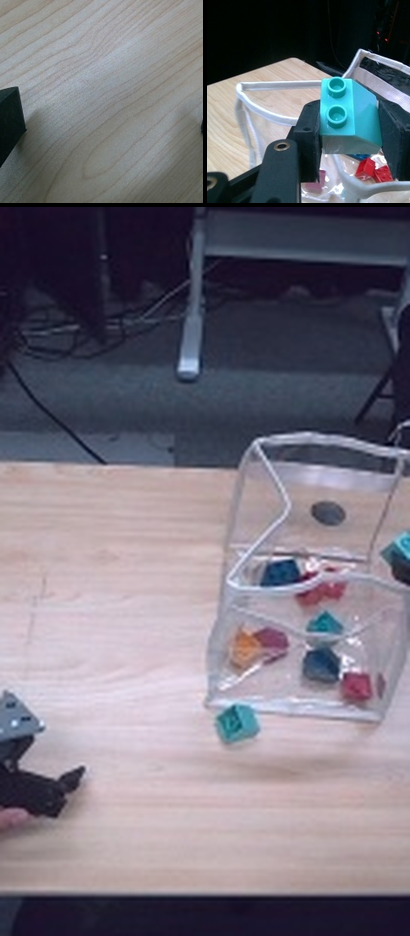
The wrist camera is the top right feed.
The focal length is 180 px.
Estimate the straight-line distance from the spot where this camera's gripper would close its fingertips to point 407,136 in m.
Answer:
0.046

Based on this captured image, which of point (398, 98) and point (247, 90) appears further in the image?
point (398, 98)

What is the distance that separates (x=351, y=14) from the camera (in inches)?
58.03

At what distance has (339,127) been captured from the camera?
0.086m

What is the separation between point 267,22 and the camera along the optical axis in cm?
146.6

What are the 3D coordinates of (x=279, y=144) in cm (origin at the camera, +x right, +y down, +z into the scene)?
(-1.1, 1.6, 7.1)

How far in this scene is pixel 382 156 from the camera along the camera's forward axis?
14.93 inches

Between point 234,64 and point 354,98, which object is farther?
point 234,64

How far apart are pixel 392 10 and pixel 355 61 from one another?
1877 mm

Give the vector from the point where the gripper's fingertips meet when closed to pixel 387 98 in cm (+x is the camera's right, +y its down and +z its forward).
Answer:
(11.7, -1.2, 20.4)

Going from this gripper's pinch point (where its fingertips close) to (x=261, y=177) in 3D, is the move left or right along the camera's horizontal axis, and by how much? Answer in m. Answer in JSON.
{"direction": "left", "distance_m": 0.038}

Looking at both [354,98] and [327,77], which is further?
[327,77]

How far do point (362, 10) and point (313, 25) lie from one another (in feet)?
1.377

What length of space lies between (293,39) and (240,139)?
1.433 meters

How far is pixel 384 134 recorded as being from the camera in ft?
0.285

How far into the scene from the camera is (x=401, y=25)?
5.684ft

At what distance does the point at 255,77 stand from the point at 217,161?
0.314 meters

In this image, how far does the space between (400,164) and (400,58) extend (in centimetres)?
210.0

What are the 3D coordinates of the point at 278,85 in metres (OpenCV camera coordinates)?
(-0.035, -0.020, 0.229)

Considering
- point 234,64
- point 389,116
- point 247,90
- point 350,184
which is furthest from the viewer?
point 234,64

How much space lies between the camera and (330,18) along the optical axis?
61.70 inches

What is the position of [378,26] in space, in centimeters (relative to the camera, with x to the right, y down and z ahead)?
(72.1, -77.7, 181.6)

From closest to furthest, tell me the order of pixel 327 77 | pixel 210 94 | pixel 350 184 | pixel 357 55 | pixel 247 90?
pixel 350 184 < pixel 247 90 < pixel 357 55 < pixel 210 94 < pixel 327 77

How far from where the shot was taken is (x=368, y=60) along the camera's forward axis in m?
0.305

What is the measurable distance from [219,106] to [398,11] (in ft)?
6.150

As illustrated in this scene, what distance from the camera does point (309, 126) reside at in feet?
0.250

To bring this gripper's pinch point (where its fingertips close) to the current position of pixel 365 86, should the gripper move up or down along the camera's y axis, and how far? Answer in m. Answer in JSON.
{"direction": "up", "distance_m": 0.034}
